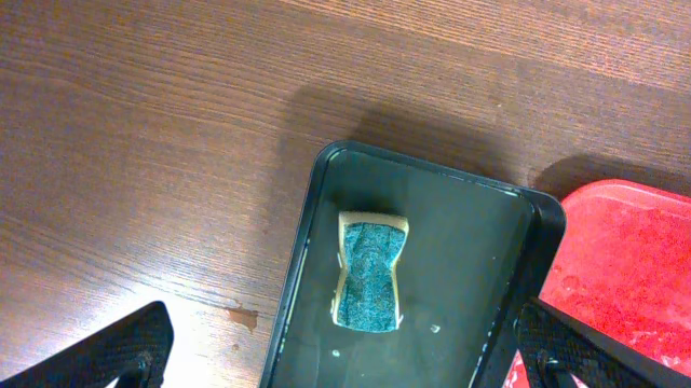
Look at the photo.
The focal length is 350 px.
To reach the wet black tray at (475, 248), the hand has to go right.
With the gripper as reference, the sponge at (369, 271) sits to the right.
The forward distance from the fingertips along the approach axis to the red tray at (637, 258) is 0.167m.
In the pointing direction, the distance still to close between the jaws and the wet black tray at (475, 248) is 0.174m.
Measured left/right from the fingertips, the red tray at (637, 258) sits 0.242m right.
